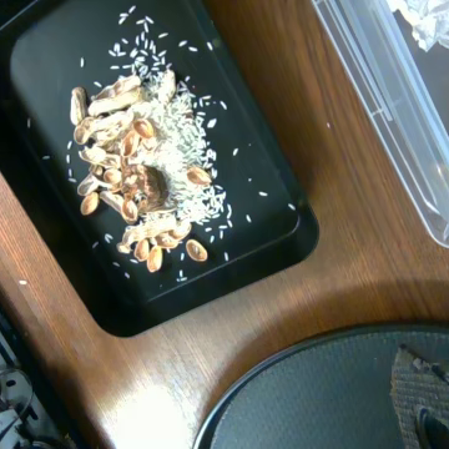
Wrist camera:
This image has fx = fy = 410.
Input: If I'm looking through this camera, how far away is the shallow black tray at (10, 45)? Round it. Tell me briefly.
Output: 12 inches from the camera.
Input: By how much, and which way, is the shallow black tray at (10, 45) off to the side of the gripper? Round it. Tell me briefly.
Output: From here, 6 inches left.
